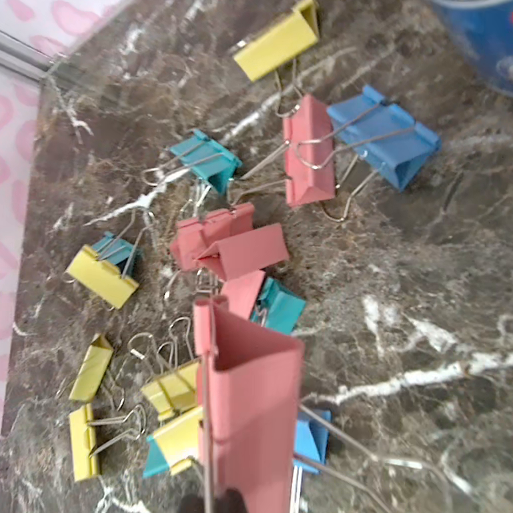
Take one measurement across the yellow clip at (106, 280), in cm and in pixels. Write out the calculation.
Actual span ~ 5.1 cm
Edges: (74, 256), (128, 298)
Apparent span = sqrt((128 - 74)**2 + (298 - 256)**2) = 68 px
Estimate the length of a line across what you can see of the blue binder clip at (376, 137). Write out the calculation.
Actual span ~ 5.3 cm
Edges: (330, 105), (420, 168)
Apparent span = sqrt((420 - 330)**2 + (168 - 105)**2) = 110 px
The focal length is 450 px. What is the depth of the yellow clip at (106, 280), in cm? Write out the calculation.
Depth = focal length * actual span / apparent span = 450 * 5.1 / 68 = 33.8 cm
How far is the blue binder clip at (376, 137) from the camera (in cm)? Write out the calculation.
Depth = focal length * actual span / apparent span = 450 * 5.3 / 110 = 21.7 cm
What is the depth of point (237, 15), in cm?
32.3
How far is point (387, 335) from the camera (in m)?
0.211
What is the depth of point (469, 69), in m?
0.202
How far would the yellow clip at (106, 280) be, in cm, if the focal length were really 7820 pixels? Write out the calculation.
Depth = focal length * actual span / apparent span = 7820 * 5.1 / 68 = 586.5 cm
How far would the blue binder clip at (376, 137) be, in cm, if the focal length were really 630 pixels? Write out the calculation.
Depth = focal length * actual span / apparent span = 630 * 5.3 / 110 = 30.4 cm
